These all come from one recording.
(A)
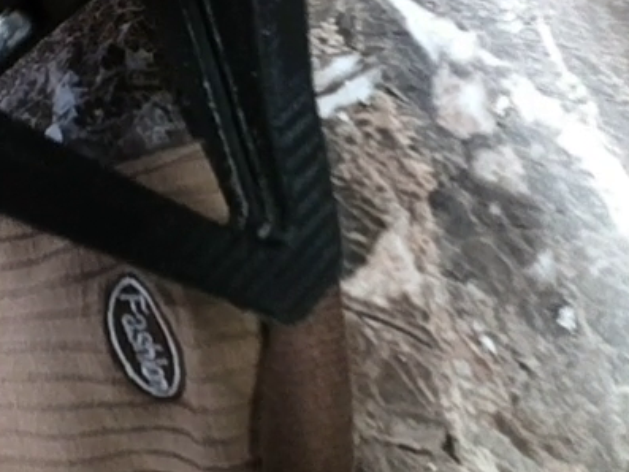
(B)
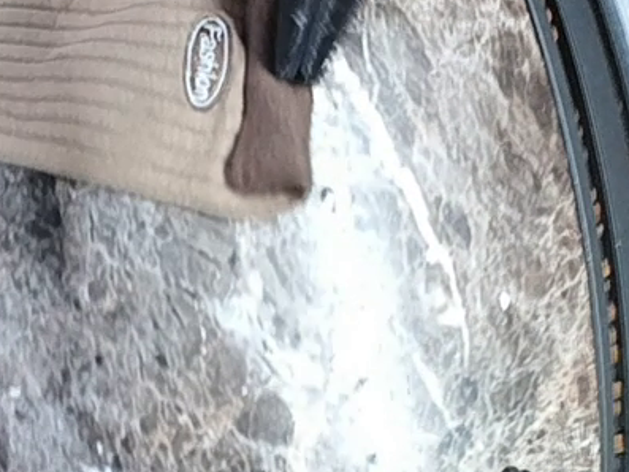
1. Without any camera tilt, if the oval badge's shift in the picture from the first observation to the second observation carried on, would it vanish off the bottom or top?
top
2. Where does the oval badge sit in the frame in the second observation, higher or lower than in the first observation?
higher
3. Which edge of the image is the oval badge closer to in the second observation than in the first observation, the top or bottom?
top
